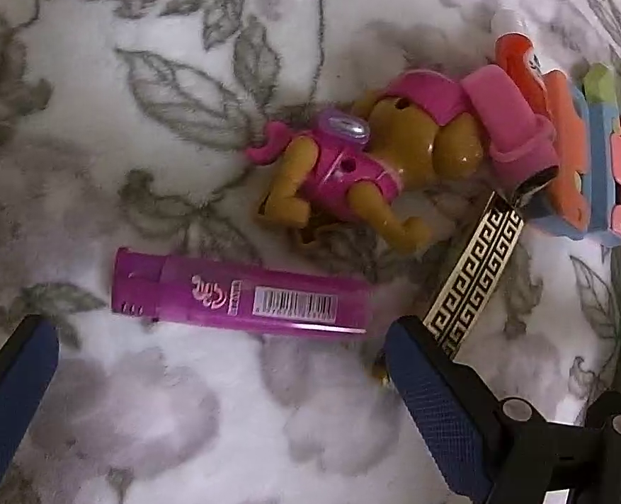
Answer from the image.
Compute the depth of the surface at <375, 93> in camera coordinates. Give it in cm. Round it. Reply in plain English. The range from the camera to the surface at <375, 93> is 14 centimetres.
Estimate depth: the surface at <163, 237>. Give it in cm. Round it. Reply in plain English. The surface at <163, 237> has a depth from the camera of 13 centimetres.
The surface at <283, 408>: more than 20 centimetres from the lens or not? no
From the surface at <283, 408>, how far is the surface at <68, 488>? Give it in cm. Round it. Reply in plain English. The distance from the surface at <283, 408> to the surface at <68, 488> is 8 centimetres.
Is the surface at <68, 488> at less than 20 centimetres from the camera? yes
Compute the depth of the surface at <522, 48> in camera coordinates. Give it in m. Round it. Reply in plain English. The camera is separated from the surface at <522, 48> by 0.16 metres.
